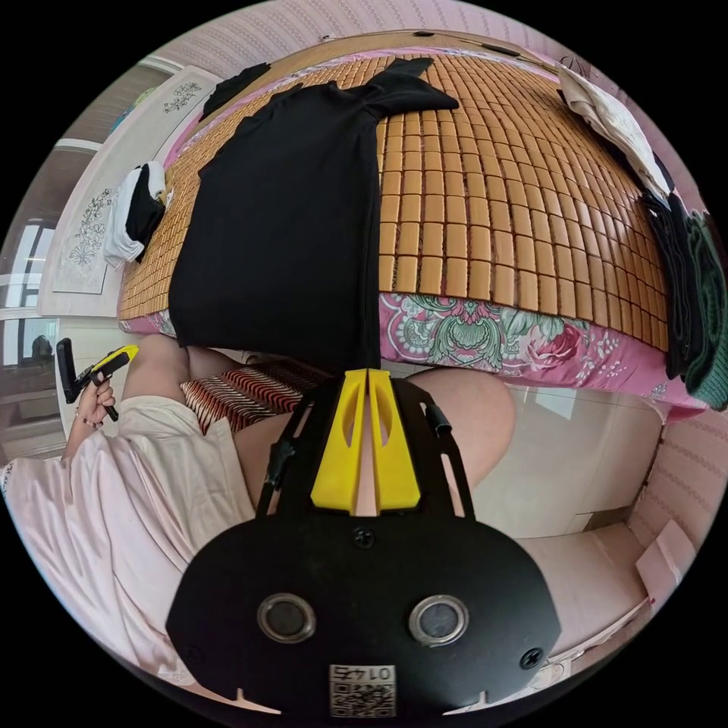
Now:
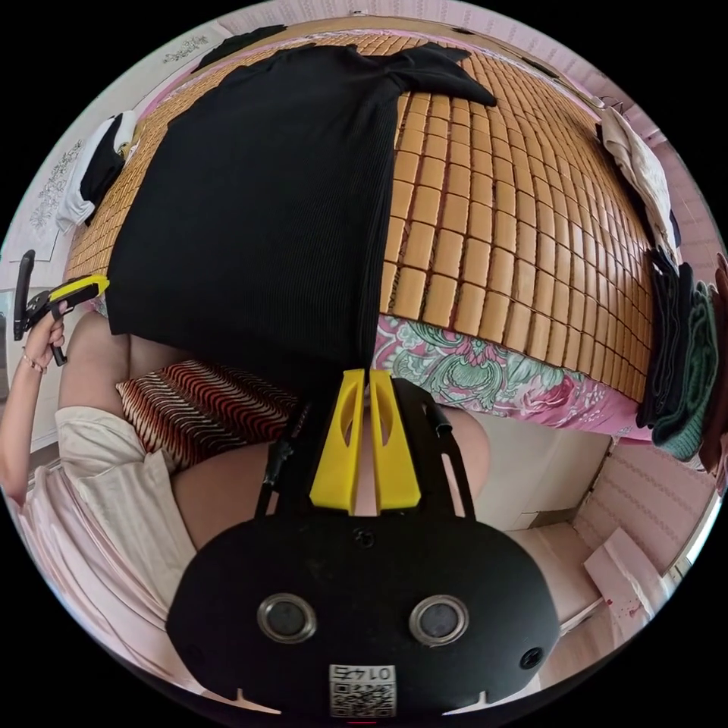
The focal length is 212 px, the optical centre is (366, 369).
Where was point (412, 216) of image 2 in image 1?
[401, 219]
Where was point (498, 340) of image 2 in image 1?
[487, 298]
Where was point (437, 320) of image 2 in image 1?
[430, 290]
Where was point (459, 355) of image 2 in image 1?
[455, 316]
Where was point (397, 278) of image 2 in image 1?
[396, 265]
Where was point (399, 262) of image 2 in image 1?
[396, 254]
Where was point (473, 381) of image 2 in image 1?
[474, 339]
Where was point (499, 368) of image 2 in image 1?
[494, 323]
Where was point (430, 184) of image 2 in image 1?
[411, 192]
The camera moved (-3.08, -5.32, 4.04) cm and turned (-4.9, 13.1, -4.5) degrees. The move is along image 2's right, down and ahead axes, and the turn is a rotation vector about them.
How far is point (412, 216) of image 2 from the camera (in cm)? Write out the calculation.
In image 1: (401, 219)
Lens distortion: too large to triangulate
Estimated depth ≈ 14.8 cm
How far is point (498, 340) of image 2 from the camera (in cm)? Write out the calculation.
In image 1: (487, 298)
Lens distortion: too large to triangulate
Estimated depth ≈ 15.7 cm
